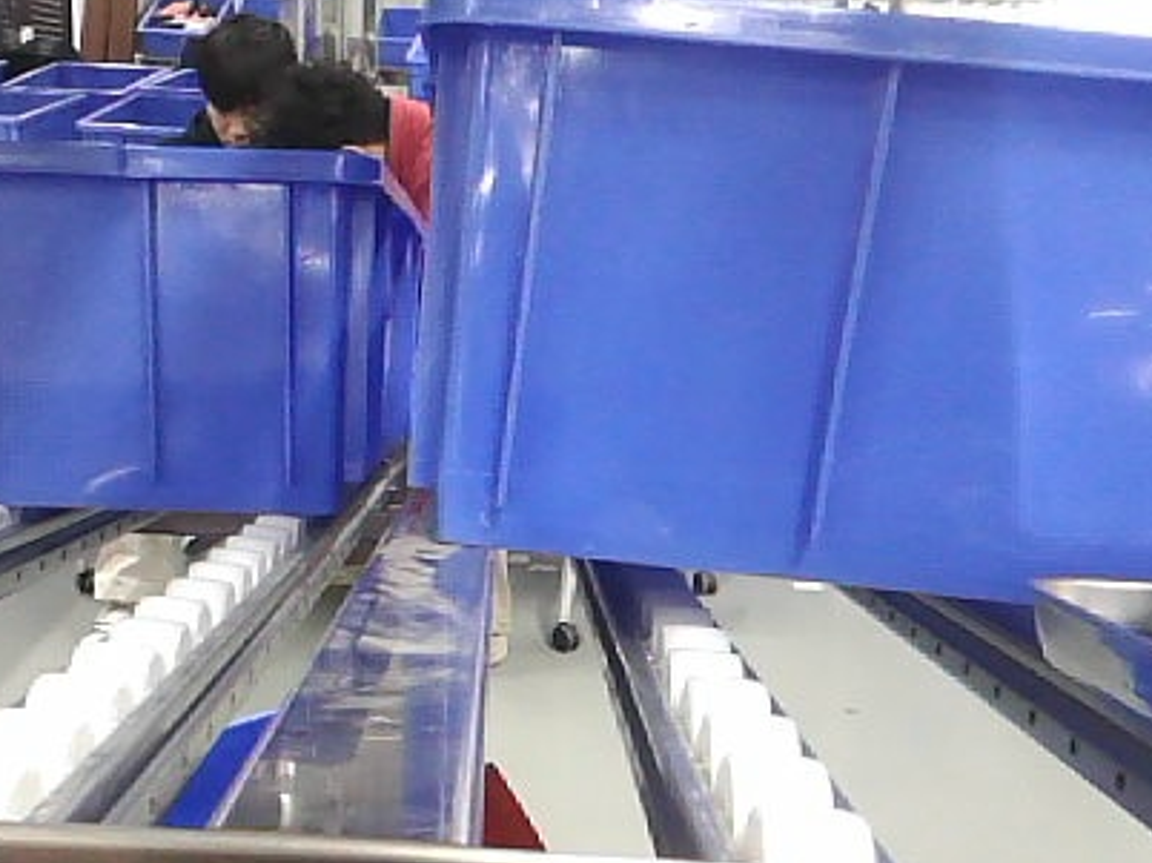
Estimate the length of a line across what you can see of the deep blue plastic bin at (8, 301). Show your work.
True size ≈ 16.8 cm
Endpoints: (2, 501), (13, 145)
Size in pixels = √((13 − 2)² + (501 − 145)²) = 356 px
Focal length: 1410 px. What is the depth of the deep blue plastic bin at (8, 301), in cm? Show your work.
Distance from the camera = focal length × true size ÷ size in pixels = 1410 × 16.8 ÷ 356 = 66.5 cm
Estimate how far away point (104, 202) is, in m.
0.657
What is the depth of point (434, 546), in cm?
49.4
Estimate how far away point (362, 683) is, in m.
0.339
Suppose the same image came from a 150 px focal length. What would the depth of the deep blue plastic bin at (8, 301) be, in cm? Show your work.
Distance from the camera = focal length × true size ÷ size in pixels = 150 × 16.8 ÷ 356 = 7.1 cm
